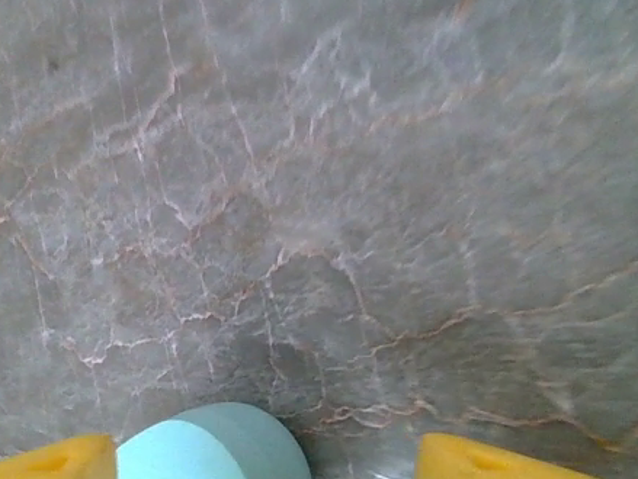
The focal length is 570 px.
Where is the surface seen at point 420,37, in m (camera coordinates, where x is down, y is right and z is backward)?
(-0.039, 0.020, -0.113)

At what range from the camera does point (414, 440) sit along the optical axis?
114 mm

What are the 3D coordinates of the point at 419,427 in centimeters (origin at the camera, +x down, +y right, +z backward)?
(3.7, 2.0, -11.4)

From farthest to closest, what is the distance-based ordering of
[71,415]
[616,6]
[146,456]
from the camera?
[71,415]
[146,456]
[616,6]

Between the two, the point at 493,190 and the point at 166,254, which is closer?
the point at 493,190

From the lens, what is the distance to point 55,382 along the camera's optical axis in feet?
0.597

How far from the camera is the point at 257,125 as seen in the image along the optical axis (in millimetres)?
135

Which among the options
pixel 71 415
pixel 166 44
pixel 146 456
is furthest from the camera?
pixel 71 415

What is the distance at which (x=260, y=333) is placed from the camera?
0.443 feet

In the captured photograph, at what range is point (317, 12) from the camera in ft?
0.412

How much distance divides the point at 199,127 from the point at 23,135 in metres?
0.086

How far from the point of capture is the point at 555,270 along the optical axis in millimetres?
101

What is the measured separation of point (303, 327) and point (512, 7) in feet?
0.248

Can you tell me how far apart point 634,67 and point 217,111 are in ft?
0.292

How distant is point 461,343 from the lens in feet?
0.359

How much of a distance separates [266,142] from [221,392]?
6.3 cm

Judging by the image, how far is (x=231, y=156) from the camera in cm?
13.9

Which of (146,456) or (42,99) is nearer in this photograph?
(146,456)

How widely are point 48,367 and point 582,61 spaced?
0.577 ft

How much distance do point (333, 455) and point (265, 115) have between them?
0.258ft

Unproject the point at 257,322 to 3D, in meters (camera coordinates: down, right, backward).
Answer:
(0.020, -0.015, -0.135)

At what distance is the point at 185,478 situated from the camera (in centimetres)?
11.2

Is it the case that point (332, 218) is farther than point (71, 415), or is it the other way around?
point (71, 415)
